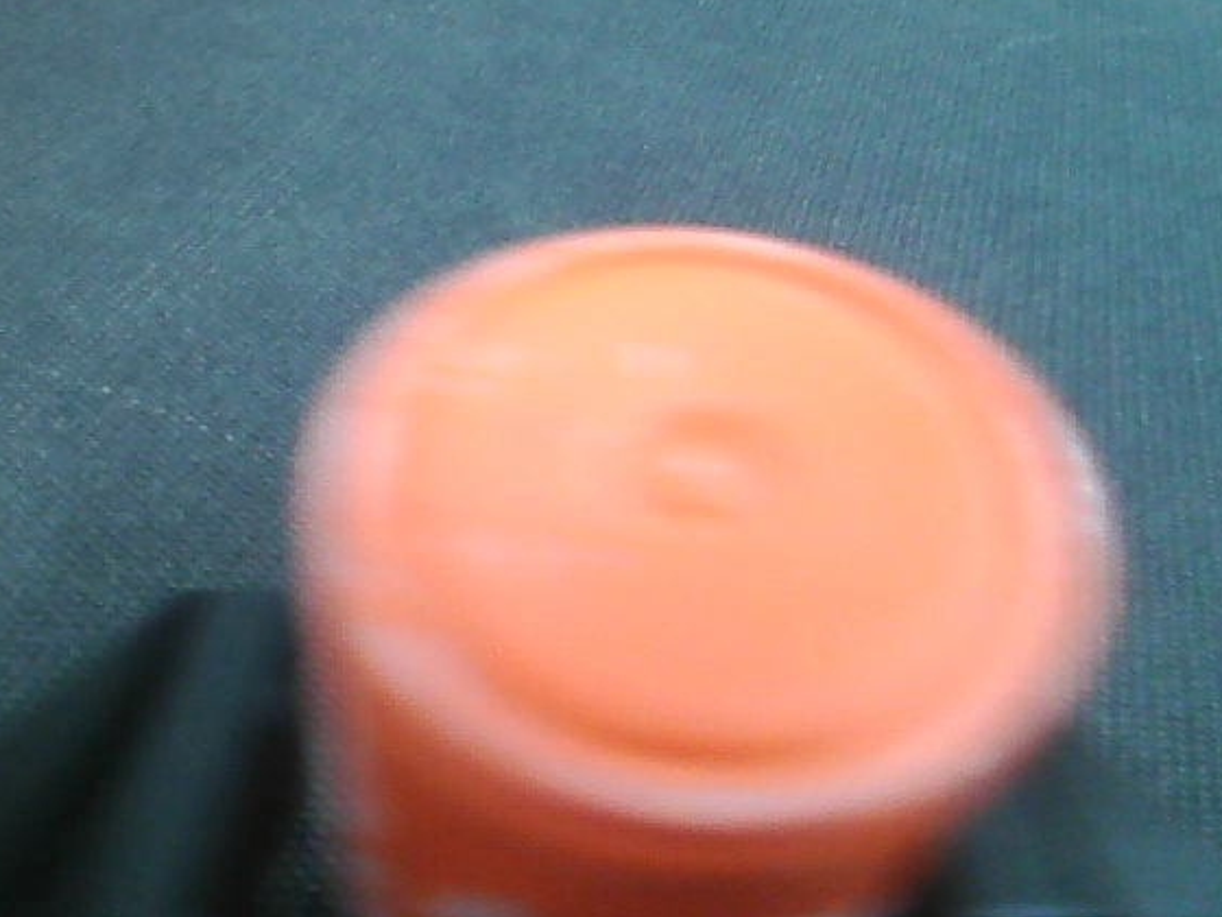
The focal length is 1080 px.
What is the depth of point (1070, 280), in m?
0.196
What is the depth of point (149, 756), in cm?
7.4
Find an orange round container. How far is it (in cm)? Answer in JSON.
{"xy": [708, 568], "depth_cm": 6.9}
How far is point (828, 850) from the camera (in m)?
0.061
